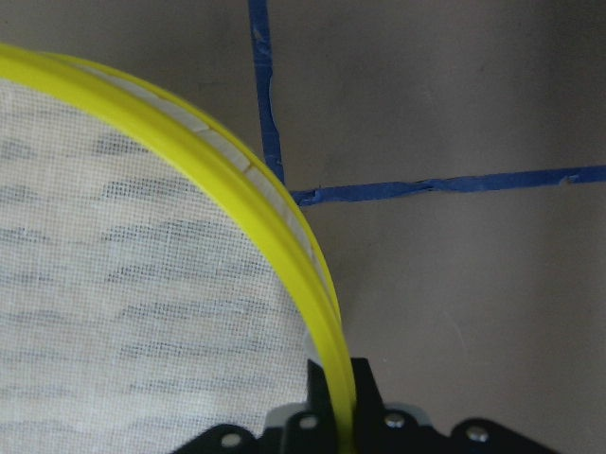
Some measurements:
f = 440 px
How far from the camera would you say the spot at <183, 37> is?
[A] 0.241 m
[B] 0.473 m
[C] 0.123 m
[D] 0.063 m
[A] 0.241 m

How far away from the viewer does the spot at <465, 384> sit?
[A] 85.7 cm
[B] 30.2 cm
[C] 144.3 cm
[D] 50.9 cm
[B] 30.2 cm

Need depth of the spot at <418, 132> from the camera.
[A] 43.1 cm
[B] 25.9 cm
[B] 25.9 cm

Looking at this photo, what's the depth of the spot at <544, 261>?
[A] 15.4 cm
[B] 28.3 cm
[B] 28.3 cm

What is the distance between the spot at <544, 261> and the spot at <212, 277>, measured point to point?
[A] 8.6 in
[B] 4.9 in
[A] 8.6 in

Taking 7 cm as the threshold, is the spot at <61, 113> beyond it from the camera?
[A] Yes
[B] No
[A] Yes

